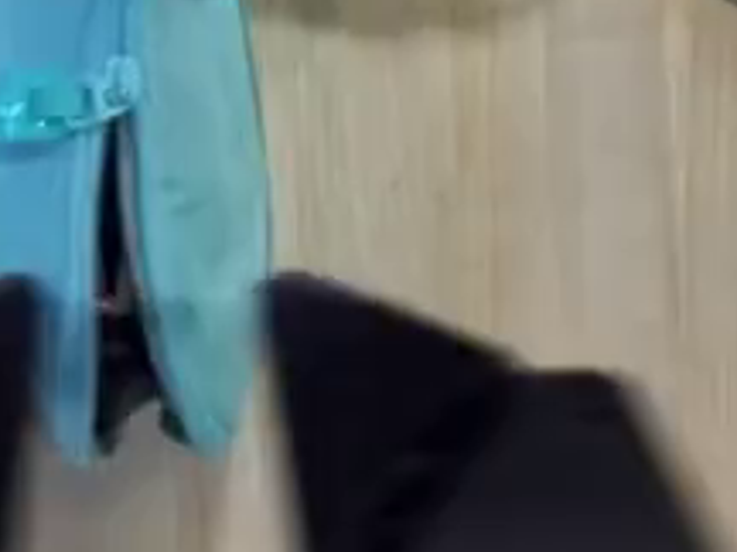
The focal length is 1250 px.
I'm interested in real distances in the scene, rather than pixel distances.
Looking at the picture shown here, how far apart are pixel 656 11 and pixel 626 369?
124mm

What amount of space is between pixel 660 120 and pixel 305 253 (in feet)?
0.453

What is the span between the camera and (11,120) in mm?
294

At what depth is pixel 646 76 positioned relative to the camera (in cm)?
45.0

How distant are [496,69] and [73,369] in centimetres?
19.6

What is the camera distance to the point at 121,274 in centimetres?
29.9

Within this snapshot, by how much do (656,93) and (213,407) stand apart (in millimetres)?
217

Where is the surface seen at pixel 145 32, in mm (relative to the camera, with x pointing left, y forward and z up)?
(52, 285, 57)

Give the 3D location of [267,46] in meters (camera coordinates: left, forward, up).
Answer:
(0.032, 0.393, 0.073)

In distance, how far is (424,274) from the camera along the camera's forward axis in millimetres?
417

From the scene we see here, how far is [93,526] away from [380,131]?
15.5 cm

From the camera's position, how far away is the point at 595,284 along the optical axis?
1.453 feet

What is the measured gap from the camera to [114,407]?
1.032 feet

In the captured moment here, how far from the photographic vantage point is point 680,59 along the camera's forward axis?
45.5 centimetres

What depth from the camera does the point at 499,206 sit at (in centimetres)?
42.8

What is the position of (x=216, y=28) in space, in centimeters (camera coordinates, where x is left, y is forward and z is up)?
(3.9, 31.6, 6.4)

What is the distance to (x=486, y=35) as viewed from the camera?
42.5 cm
